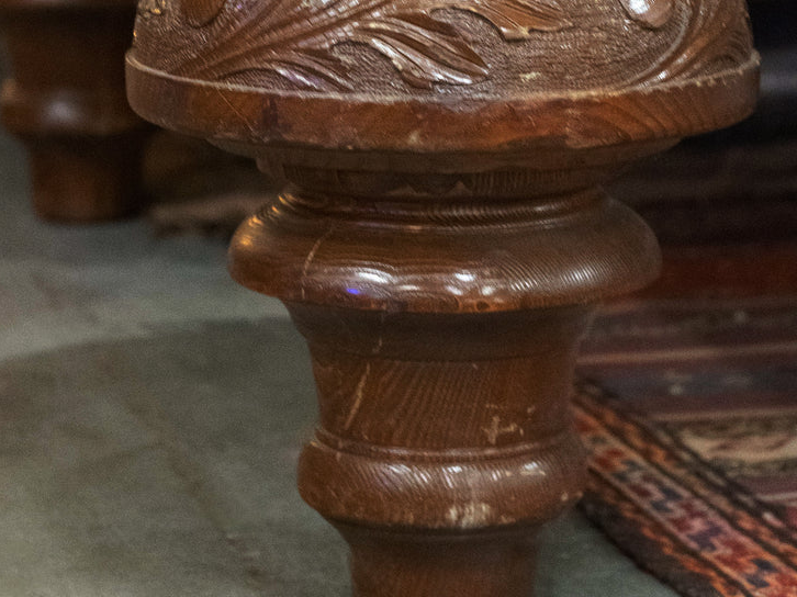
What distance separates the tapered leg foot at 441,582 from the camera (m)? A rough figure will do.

approx. 0.83 meters

